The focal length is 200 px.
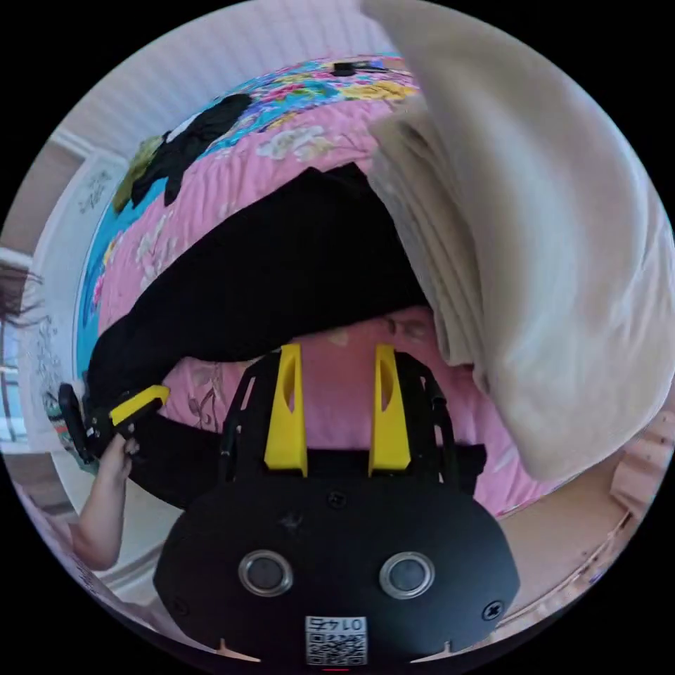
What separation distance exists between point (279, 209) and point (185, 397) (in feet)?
1.203

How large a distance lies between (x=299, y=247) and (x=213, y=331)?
0.185 metres

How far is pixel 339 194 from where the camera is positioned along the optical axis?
241 mm

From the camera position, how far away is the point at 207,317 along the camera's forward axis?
0.278 meters

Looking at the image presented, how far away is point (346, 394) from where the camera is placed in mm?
235

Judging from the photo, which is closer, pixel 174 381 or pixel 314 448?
pixel 314 448

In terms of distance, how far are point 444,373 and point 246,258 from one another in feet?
1.059

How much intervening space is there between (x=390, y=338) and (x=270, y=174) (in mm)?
387

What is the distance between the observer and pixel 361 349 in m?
0.236

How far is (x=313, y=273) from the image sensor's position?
0.809ft

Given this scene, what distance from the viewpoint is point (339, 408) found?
0.236 m

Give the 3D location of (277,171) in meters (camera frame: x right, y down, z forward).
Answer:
(-0.121, -0.335, 0.285)

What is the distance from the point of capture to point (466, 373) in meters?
0.215

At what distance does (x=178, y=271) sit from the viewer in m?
0.299

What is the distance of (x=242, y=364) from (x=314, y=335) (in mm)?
120

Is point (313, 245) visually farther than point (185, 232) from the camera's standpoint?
No

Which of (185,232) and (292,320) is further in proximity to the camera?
(185,232)

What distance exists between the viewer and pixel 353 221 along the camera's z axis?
0.778 feet

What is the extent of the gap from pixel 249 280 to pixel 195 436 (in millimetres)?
285

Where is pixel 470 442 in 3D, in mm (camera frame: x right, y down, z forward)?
(171, 129, 207)

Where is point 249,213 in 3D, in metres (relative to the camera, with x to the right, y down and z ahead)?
(-0.154, -0.224, 0.275)
